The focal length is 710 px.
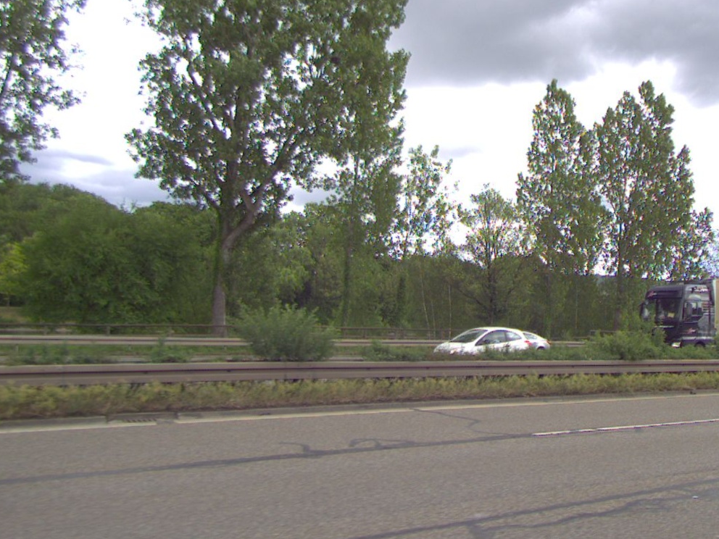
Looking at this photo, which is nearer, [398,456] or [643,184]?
[398,456]

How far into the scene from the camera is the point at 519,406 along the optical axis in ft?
42.4

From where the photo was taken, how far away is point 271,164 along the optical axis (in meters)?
34.7

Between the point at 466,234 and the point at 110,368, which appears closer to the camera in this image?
the point at 110,368

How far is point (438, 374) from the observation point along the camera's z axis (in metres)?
14.3

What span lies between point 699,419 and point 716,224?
198 feet

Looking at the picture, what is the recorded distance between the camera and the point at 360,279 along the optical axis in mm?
41984

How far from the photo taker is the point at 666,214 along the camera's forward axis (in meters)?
51.6

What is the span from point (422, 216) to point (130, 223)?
56.7 ft

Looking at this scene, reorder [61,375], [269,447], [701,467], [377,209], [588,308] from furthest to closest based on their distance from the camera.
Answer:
[588,308]
[377,209]
[61,375]
[269,447]
[701,467]

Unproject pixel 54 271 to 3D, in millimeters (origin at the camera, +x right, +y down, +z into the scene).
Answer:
(-13707, 169, 34906)

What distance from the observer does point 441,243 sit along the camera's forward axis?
5415cm

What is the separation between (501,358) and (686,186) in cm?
4494

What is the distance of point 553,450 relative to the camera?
8.03 metres

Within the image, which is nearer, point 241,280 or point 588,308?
point 241,280

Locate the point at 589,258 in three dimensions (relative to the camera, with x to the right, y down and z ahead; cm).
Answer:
(1829, -88, 5522)

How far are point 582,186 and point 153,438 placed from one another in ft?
150

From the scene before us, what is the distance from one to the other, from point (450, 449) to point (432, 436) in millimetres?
1131

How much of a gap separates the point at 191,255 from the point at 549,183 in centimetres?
2479

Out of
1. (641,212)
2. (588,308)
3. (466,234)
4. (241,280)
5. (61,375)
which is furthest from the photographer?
(588,308)

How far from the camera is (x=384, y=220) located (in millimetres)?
42004

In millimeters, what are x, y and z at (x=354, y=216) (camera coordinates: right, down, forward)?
(-229, -2934, 42360)

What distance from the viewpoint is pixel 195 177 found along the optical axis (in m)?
39.6
